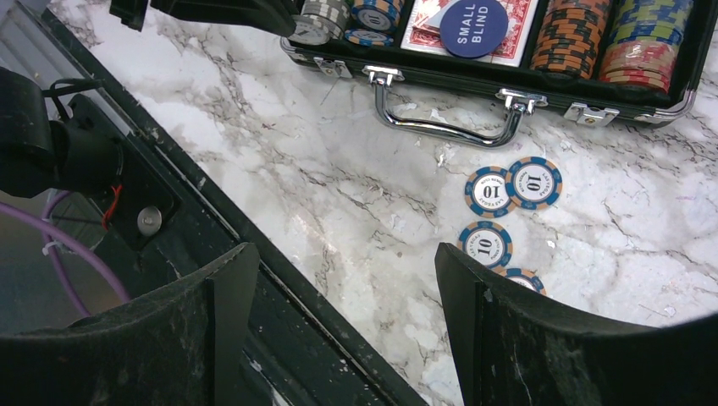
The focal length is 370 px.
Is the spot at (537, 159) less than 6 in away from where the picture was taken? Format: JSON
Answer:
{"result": false}
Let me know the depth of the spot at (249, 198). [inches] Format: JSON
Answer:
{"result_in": 13.5}
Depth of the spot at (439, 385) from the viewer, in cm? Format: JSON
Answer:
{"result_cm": 27.6}
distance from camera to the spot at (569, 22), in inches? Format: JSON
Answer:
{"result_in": 9.3}
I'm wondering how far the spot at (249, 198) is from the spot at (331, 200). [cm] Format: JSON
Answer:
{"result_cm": 8.2}
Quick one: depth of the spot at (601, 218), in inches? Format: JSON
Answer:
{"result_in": 10.2}
